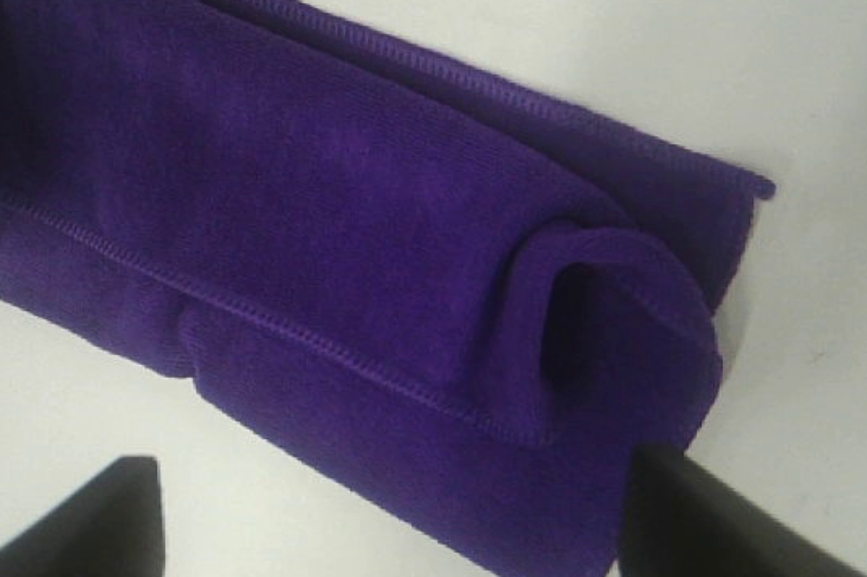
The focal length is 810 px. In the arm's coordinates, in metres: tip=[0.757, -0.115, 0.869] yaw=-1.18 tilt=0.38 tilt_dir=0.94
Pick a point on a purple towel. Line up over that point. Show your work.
Purple towel: at (444, 279)
Spot straight below the gripper: (463, 385)
Error right in the image: about -0.006 m
Error up in the image: about 0.033 m
Image right, in the arm's axes = (cos(yaw), sin(yaw)) = (cos(-1.18), sin(-1.18)) = (0.381, -0.925)
Image up, in the arm's axes = (-sin(yaw), cos(yaw)) = (0.925, 0.381)
Move = error right * image right + error up * image up = -0.006 * (0.381, -0.925) + 0.033 * (0.925, 0.381) = (0.028, 0.018) m
Target = tip + move = (0.757, -0.115) + (0.028, 0.018) = (0.785, -0.097) m
Distance to move = sqrt(0.028^2 + 0.018^2) = 0.033 m
Lined up before the move (within 0.02 m)? 0.033 >= 0.02, so no
